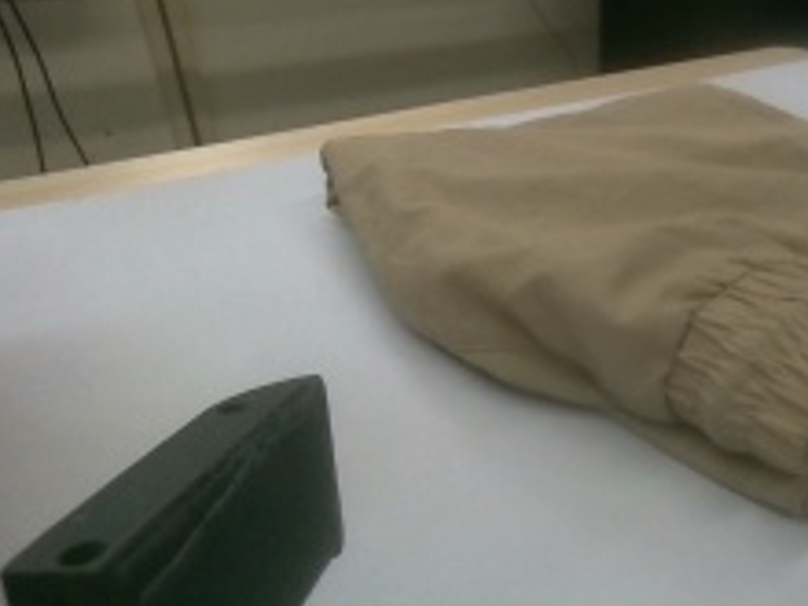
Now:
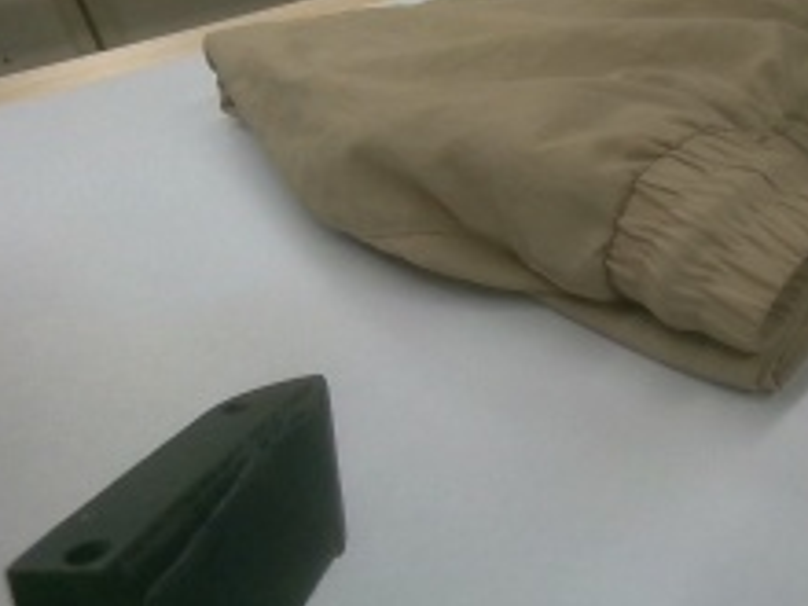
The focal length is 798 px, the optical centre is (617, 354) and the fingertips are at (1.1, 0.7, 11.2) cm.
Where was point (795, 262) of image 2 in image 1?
out of view
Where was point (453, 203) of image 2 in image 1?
[535, 319]
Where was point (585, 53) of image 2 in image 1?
[666, 192]
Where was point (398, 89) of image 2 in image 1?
[492, 207]
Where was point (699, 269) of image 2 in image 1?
[747, 398]
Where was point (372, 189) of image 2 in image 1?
[462, 299]
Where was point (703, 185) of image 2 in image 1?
[752, 320]
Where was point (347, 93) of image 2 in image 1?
[445, 207]
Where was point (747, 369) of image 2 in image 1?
[792, 491]
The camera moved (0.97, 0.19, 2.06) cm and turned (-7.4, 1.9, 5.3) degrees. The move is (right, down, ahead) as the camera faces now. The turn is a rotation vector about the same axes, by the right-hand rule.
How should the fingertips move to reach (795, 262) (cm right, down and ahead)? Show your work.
Match in image 1: out of view, so can't triangulate
Estimated depth ≈ 19.7 cm
Right of the camera = (x − centre x) × depth ÷ focal length = (795 − 617) × 19.7 ÷ 798 = 4.4 cm
Down from the camera = (y − centre y) × depth ÷ focal length = (262 − 354) × 19.7 ÷ 798 = -2.3 cm
From the fingertips = (right, down, depth) − fingertips = (4.4, -2.3, 19.7) − (1.1, 0.7, 11.2) = (3.3, -3.0, 8.5) cm
Between the fingers? no
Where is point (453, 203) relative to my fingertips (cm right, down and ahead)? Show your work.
Match in image 1: (535, 319)
Lens distortion: small
With the camera's turn undone = (535, 319) rotated by (7.4, -1.9, -5.3) degrees = (499, 224)
Shift in x = 499 − 453 = 46 px
Pixels from centre = 499 − 617 = -118 px
Depth = (focal length × move right − pixels from centre × move ahead) ÷ shift = (798 × 0.97 − (-118) × 2.06) ÷ 46 = (774.06 − (-243.08)) ÷ 46 = 1017.14 ÷ 46 = 22.1 cm
Right of the camera = (x − centre x) × depth ÷ focal length = (453 − 617) × 22.1 ÷ 798 = -4.5 cm
Down from the camera = (y − centre y) × depth ÷ focal length = (203 − 354) × 22.1 ÷ 798 = -4.2 cm
From the fingertips = (right, down, depth) − fingertips = (-4.5, -4.2, 22.1) − (1.1, 0.7, 11.2) = (-5.6, -4.9, 10.9) cm
Between the fingers? no
